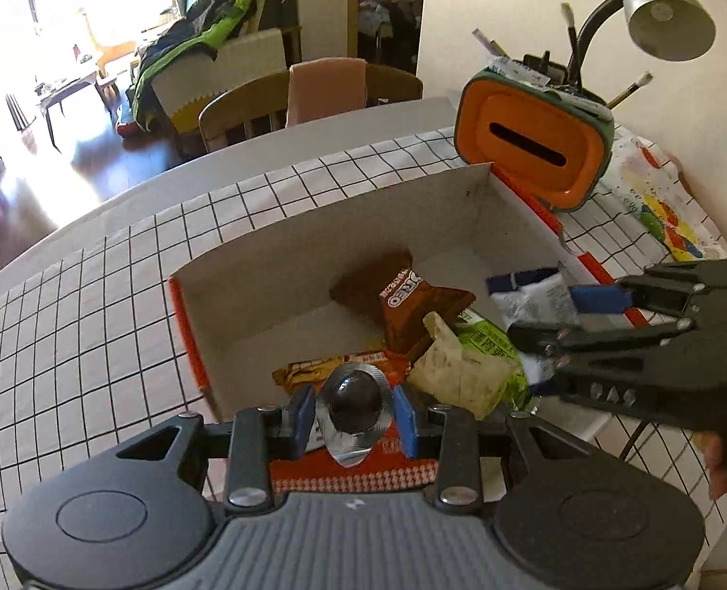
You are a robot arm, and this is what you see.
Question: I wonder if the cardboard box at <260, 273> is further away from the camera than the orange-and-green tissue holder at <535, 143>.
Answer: No.

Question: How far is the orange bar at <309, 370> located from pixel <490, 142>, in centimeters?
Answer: ~34.2 centimeters.

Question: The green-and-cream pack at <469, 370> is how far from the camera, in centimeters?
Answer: ~22.8 centimeters.

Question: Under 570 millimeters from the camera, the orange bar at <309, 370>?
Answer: Yes.

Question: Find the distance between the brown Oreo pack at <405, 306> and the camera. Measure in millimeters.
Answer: ~260 millimeters.

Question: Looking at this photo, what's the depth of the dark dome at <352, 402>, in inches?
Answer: ~5.9 inches.

